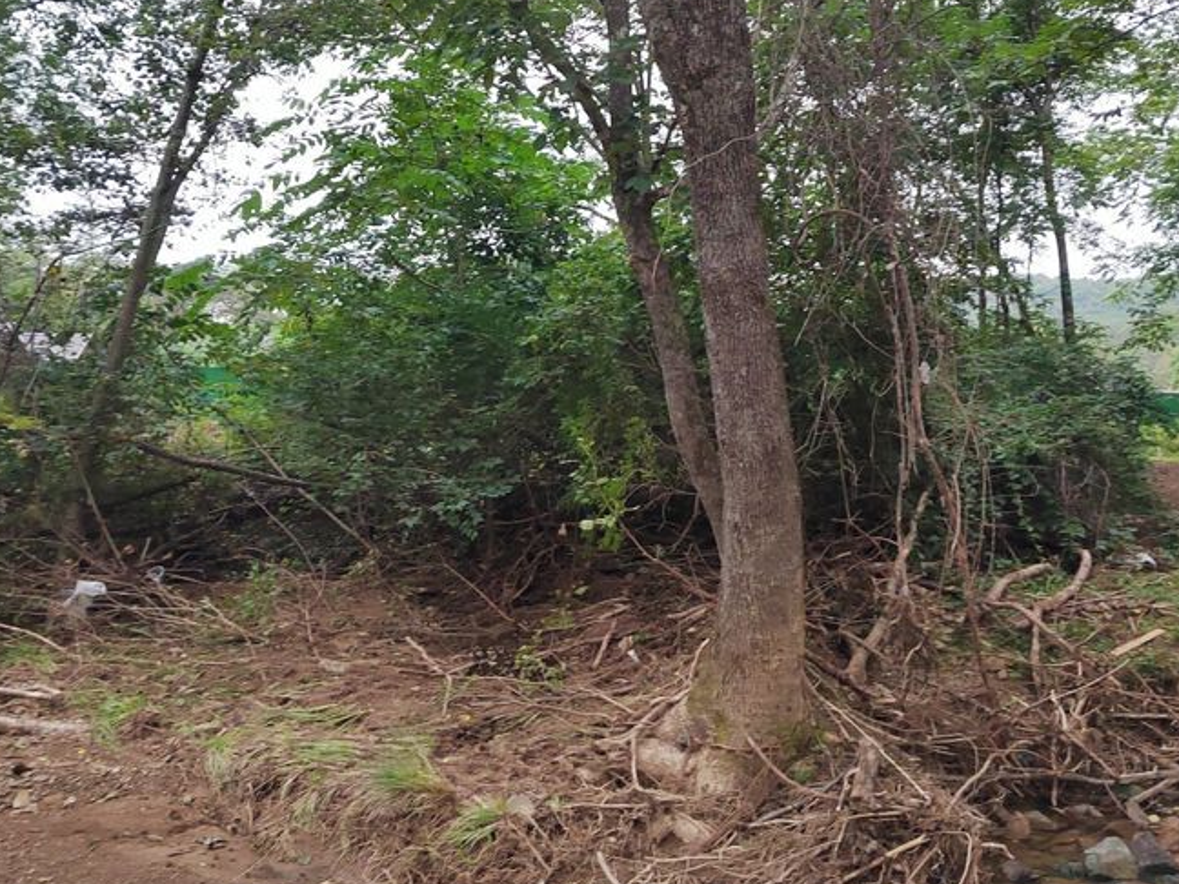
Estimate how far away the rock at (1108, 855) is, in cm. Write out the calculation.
Opposite edges: (1083, 863), (1138, 864)
Physical size ≈ 22.8 cm
Apparent size = sqrt((1138 - 1083)^2 + (864 - 863)^2) = 55 px
Focal length ≈ 1060 px
Distance = focal length * physical size / apparent size = 1060 * 22.8 / 55 = 439.4 cm
